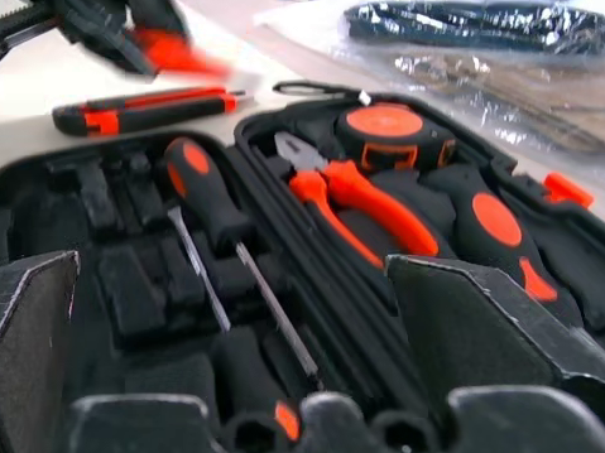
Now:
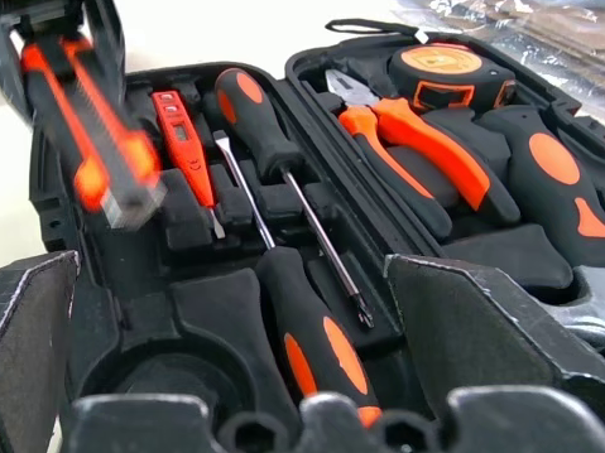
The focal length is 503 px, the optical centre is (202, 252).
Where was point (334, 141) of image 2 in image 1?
[284, 209]
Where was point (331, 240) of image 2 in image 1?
[287, 313]
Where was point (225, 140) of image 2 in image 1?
[177, 211]
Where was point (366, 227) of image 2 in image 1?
[317, 301]
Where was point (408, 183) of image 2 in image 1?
[361, 253]
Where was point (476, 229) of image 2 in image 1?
hidden
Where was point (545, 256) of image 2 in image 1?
hidden
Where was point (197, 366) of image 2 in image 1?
out of view
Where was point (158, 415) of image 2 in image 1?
on the gripper
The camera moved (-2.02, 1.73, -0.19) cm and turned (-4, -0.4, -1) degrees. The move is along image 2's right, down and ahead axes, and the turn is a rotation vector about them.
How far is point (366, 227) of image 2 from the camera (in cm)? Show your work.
In image 1: (317, 301)
Lens distortion: small
Corrected for the turn = (317, 301) rotated by (4, 0.4, 1) degrees = (320, 268)
Disparity in x = 320 - 366 = -46 px
Pixels from centre = 320 - 202 = 118 px
Depth = (focal length * move right - pixels from centre * move ahead) / disparity = (503 * (-2.02) - 118 * (-0.19)) / (-46) = (-1016.06 - (-22.42)) / (-46) = -993.64 / (-46) = 21.6 cm
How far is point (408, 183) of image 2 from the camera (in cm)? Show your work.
In image 1: (361, 253)
Lens distortion: small
Corrected for the turn = (361, 253) rotated by (4, 0.4, 1) degrees = (365, 221)
Disparity in x = 365 - 408 = -43 px
Pixels from centre = 365 - 202 = 163 px
Depth = (focal length * move right - pixels from centre * move ahead) / disparity = (503 * (-2.02) - 163 * (-0.19)) / (-43) = (-1016.06 - (-30.97)) / (-43) = -985.09 / (-43) = 22.9 cm
